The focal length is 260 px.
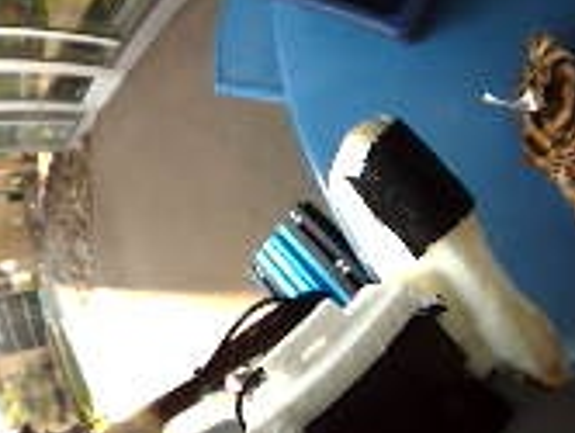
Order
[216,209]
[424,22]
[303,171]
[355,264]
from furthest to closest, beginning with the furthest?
[216,209] > [303,171] > [355,264] > [424,22]

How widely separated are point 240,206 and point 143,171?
127.5 cm

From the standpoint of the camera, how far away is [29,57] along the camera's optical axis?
4.379ft

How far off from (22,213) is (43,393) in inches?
183.61

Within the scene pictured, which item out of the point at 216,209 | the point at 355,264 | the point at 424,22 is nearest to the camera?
the point at 424,22

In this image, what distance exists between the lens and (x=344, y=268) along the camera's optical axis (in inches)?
16.27

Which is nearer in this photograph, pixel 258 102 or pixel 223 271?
pixel 258 102

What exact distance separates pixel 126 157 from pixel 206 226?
57.94 inches

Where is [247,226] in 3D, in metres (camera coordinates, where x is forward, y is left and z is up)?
(1.492, 0.221, -0.060)

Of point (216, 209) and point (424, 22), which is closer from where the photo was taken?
point (424, 22)

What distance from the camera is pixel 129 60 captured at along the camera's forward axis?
6.386 feet

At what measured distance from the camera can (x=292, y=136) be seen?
1.25 m

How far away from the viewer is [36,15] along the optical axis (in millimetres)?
1061

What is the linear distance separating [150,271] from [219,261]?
1.07 meters

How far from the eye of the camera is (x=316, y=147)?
0.36 m

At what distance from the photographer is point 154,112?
1952 millimetres

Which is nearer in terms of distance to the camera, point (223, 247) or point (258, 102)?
point (258, 102)

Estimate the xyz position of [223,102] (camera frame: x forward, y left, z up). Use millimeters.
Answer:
(1476, 361, 694)

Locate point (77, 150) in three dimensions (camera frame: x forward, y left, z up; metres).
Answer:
(3.373, 3.411, 1.100)

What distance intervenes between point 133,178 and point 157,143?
1.991 ft

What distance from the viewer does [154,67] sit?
6.162 feet

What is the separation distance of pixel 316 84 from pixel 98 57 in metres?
2.76

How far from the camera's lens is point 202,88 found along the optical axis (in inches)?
61.76
